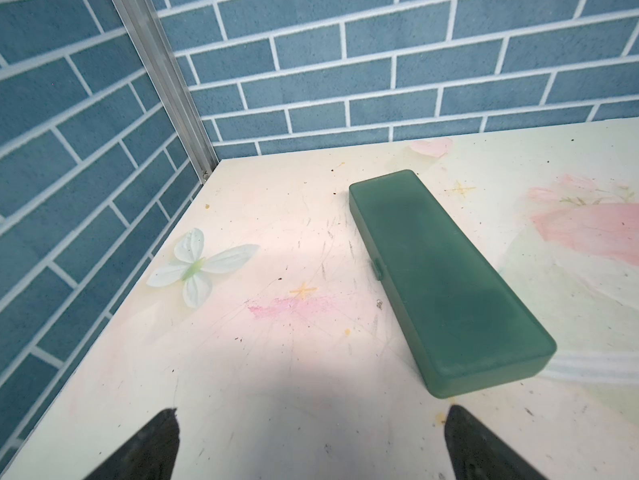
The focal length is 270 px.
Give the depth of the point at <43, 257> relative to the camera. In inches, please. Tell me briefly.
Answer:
9.8 inches, roughly.
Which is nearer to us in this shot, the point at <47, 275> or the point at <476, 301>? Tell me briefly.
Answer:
The nearer one is the point at <476, 301>.
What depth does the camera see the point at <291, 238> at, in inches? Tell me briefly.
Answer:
Looks like 11.1 inches.
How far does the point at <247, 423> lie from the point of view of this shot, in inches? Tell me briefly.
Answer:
It's 6.5 inches away.
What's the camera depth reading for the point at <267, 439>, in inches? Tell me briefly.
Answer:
It's roughly 6.2 inches from the lens.
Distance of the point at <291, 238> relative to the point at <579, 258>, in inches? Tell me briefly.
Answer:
approx 9.4 inches
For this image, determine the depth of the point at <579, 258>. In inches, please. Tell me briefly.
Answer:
I'd estimate 8.4 inches.
